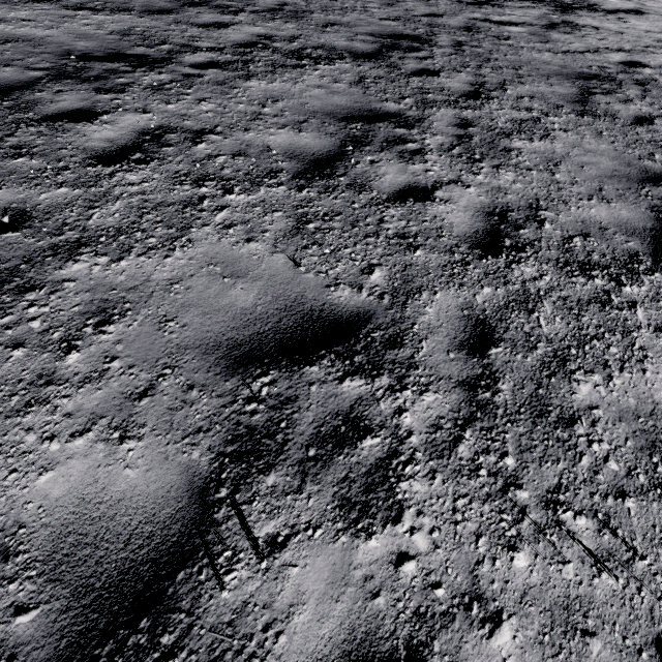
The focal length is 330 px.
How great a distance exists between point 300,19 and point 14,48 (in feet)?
17.2

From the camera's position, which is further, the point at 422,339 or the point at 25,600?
the point at 422,339

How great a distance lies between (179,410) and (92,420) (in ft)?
1.64

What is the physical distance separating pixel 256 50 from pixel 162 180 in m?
4.21

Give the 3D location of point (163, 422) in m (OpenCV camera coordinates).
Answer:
(-1.04, 0.57, 2.07)

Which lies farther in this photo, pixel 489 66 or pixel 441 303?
pixel 489 66

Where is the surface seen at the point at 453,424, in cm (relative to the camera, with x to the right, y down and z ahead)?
(84, 64, 228)

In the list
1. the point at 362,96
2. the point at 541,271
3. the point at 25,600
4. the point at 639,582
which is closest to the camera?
the point at 25,600

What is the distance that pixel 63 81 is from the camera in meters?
4.42

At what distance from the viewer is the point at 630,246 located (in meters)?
3.77

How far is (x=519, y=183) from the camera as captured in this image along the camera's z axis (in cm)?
429

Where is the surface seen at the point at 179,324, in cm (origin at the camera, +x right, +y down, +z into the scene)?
(-113, -5, 246)

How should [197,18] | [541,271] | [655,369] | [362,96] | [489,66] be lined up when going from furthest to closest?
[489,66]
[197,18]
[362,96]
[541,271]
[655,369]

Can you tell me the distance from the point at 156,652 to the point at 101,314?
6.68 ft

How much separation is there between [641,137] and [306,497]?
7984 mm

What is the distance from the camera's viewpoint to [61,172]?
3.30m

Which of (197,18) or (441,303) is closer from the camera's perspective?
(441,303)

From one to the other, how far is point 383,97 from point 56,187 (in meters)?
4.75

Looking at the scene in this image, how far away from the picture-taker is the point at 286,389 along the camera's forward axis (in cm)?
228

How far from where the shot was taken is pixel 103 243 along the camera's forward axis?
283 centimetres

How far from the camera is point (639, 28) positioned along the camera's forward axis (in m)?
10.3

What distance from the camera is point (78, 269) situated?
8.66 feet

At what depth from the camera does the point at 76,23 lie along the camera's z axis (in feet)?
18.4
